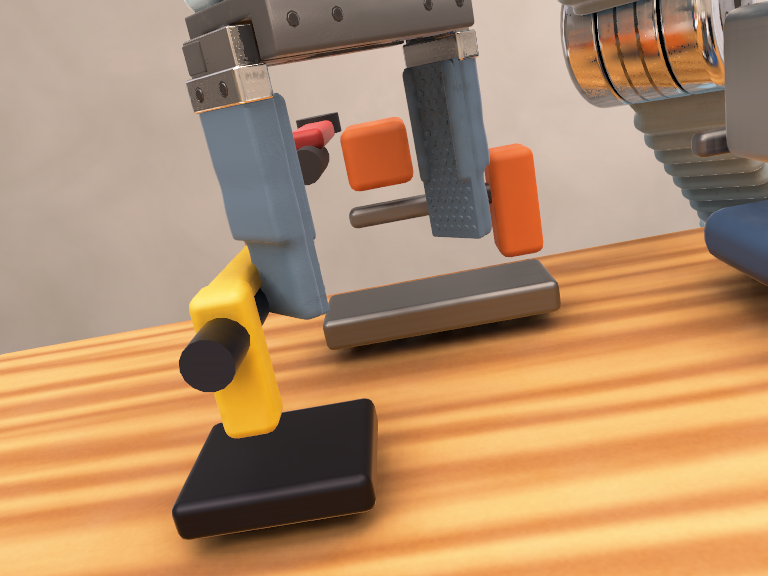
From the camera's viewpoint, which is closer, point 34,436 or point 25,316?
point 34,436

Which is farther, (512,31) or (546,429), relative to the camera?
(512,31)

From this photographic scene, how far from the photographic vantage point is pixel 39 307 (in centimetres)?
218.5

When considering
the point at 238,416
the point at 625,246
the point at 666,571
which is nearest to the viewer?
the point at 666,571

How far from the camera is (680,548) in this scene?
0.191 m

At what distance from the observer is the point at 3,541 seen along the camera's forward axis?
262 mm

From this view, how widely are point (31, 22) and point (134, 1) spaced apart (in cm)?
31.4

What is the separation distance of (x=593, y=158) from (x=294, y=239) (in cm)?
197.6

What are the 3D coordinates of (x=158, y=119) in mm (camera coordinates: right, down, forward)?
(-690, -515, 1996)

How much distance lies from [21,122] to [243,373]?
2156 millimetres

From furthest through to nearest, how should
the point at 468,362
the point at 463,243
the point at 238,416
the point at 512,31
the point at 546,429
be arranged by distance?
1. the point at 463,243
2. the point at 512,31
3. the point at 468,362
4. the point at 546,429
5. the point at 238,416

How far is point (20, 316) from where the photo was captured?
219.5 centimetres

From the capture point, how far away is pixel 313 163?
0.330m

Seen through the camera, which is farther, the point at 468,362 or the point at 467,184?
the point at 468,362

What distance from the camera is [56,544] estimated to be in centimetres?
25.3

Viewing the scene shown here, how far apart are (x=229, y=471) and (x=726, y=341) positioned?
230mm

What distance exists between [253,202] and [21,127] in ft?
7.019

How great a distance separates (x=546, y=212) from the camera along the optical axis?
6.825 feet

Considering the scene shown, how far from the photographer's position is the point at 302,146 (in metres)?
0.348

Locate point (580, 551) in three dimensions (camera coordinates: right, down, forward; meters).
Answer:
(0.059, 0.080, 0.197)

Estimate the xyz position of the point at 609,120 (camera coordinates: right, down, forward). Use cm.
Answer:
(68.8, -51.1, 199.2)

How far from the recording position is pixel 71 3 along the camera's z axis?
189.6 centimetres

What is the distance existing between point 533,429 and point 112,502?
0.178 m
